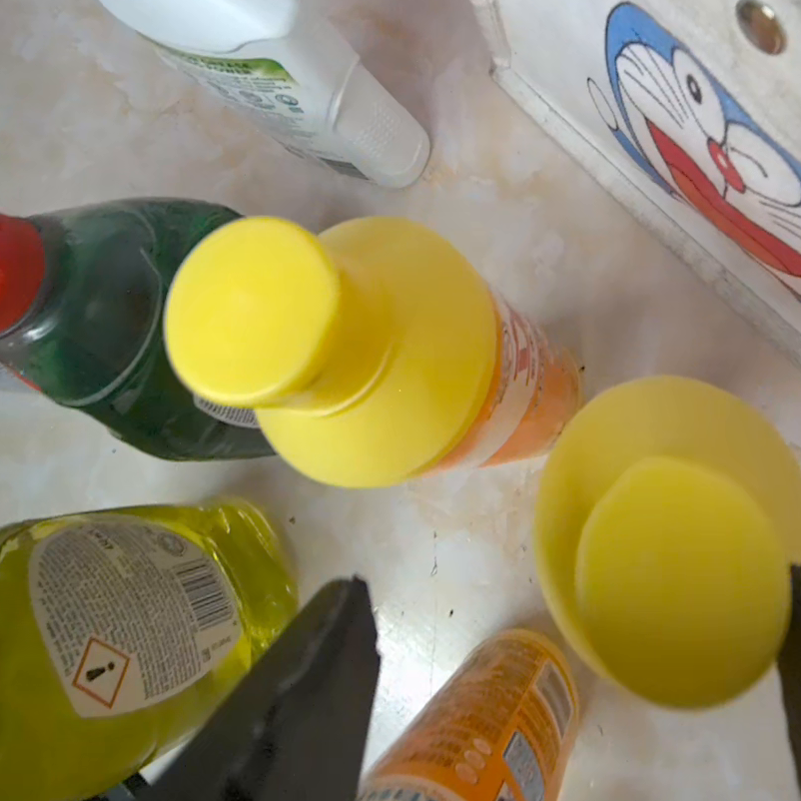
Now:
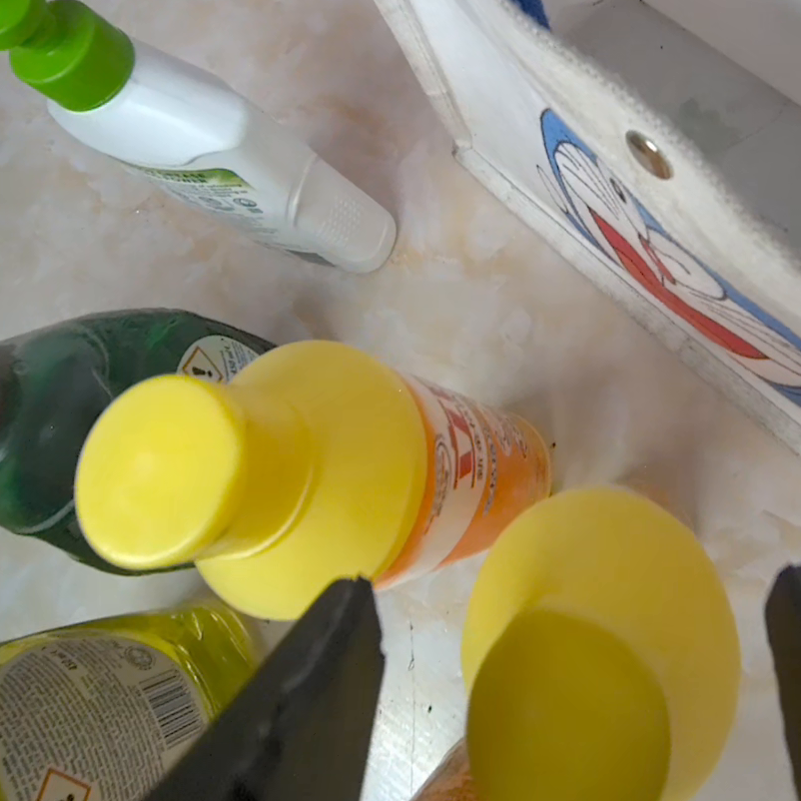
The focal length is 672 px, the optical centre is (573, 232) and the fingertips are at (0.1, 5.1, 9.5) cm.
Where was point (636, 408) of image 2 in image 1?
[668, 337]
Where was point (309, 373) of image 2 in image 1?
[387, 242]
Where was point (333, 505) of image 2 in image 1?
[411, 373]
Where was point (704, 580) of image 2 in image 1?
[781, 462]
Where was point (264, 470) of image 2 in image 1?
[354, 323]
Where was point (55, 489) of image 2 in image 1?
[101, 364]
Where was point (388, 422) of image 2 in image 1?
[463, 298]
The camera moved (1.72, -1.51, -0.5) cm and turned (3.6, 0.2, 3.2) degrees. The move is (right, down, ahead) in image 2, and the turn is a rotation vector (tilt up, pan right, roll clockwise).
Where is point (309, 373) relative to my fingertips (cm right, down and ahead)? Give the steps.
Same point in image 1: (387, 242)
Lens distortion: small, but non-square pixels can throw off triangulation
Depth by eye ≈ 14.6 cm
Right of the camera ≈ -5.7 cm
Down from the camera ≈ 2.8 cm
Offset = (right, down, depth) − fingertips = (-5.7, 2.8, 14.6) − (0.1, 5.1, 9.5) = (-5.8, -2.3, 5.1) cm
If I closed now, would that point be between the fingertips? no
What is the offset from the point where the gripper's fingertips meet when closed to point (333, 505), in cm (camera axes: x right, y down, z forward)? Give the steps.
Same point in image 1: (411, 373)
Lens distortion: small
With the camera's turn undone = (411, 373) rotated by (-3.6, -0.2, -3.2) degrees = (415, 427)
Shift in x = 415 − 333 = 82 px
Pixels from centre = 415 − 573 = -158 px
Depth = (focal length × move right − pixels from centre × move ahead) ÷ shift = (672 × 1.72 − (-158) × (-0.5)) ÷ 82 = (1155.84 − 79) ÷ 82 = 1076.84 ÷ 82 = 13.1 cm
Right of the camera ≈ -4.7 cm
Down from the camera ≈ 5.0 cm
Offset = (right, down, depth) − fingertips = (-4.7, 5.0, 13.1) − (0.1, 5.1, 9.5) = (-4.8, -0.1, 3.6) cm
If I closed now, would that point be between the fingertips? no
